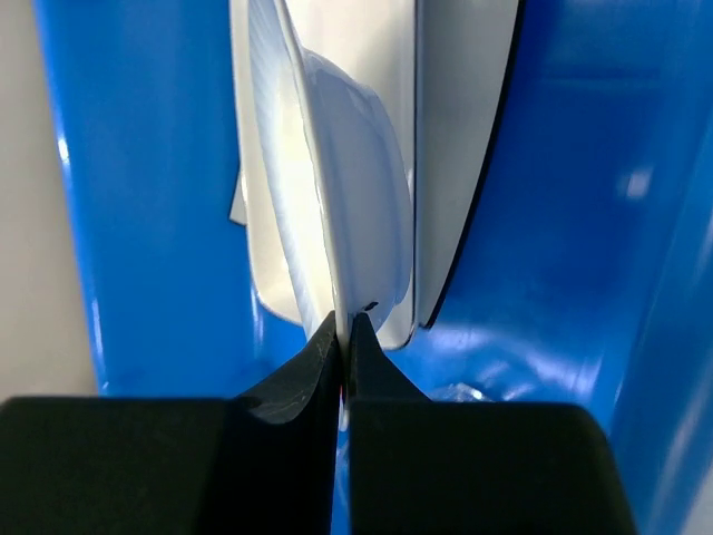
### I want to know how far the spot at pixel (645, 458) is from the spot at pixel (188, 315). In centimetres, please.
I get 34.4 cm.

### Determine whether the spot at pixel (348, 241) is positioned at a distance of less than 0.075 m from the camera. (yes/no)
No.

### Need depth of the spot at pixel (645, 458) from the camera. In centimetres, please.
About 23.5 cm from the camera.

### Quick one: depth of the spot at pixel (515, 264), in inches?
10.2 in from the camera.

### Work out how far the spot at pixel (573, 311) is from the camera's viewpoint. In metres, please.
I'd estimate 0.244 m.

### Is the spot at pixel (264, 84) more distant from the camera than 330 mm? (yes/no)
No.

